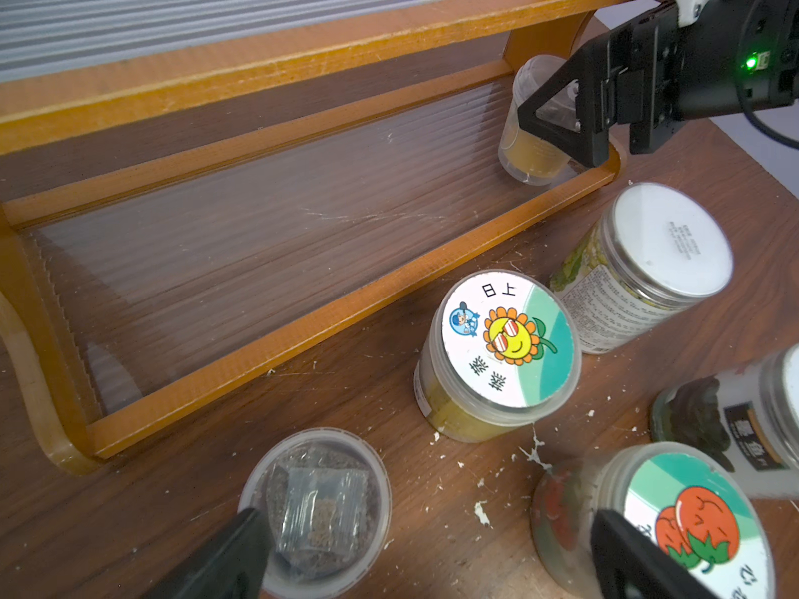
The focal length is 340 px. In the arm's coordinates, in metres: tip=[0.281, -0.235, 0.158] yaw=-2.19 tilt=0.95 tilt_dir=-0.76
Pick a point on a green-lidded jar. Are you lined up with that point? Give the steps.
Green-lidded jar: pixel (499, 367)
Spot straight below the gripper: (395, 511)
Offset right in the picture ≈ 0.051 m
Offset up in the picture ≈ 0.062 m
Picture right, in the arm's axes = (cos(yaw), sin(yaw)) = (cos(-2.19), sin(-2.19)) = (-0.580, -0.814)
Picture up, in the arm's axes = (-sin(yaw), cos(yaw)) = (0.814, -0.580)
Move = offset right * picture right + offset up * picture up = 0.051 * (-0.580, -0.814) + 0.062 * (0.814, -0.580) = (0.021, -0.077) m
New position = tip + move = (0.281, -0.235) + (0.021, -0.077) = (0.302, -0.312) m
Distance to move = sqrt(0.021^2 + (-0.077)^2) = 0.080 m
Lined up (within 0.02 m)? 0.080 >= 0.02, so no
